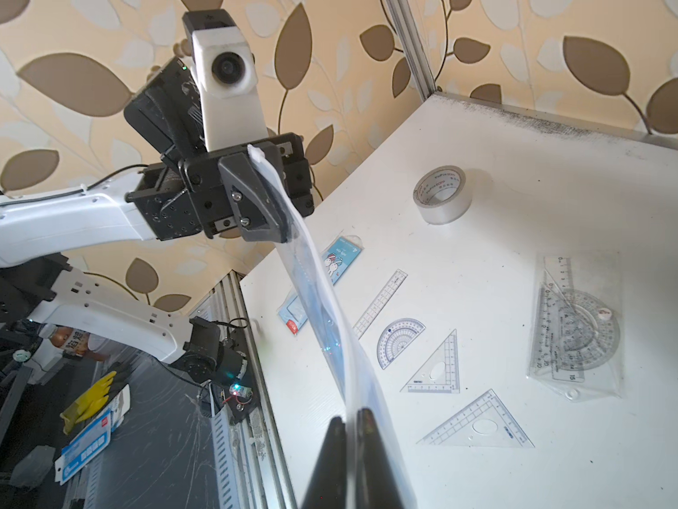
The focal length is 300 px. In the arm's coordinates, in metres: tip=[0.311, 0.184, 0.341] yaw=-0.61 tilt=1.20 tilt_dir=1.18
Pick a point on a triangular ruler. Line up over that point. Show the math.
Triangular ruler: pixel (436, 378)
Spot straight below the gripper: (500, 497)
Offset right in the picture: about -0.043 m
Offset up in the picture: about 0.124 m
Picture right, in the arm's axes = (cos(yaw), sin(yaw)) = (cos(-0.61), sin(-0.61)) = (0.820, -0.573)
Picture up, in the arm's axes = (-sin(yaw), cos(yaw)) = (0.573, 0.820)
Move = offset right * picture right + offset up * picture up = -0.043 * (0.820, -0.573) + 0.124 * (0.573, 0.820) = (0.036, 0.126) m
New position = tip + move = (0.311, 0.184) + (0.036, 0.126) = (0.347, 0.310) m
Length of the move = sqrt(0.036^2 + 0.126^2) = 0.131 m
Already lined up (within 0.02 m)? 0.131 >= 0.02, so no
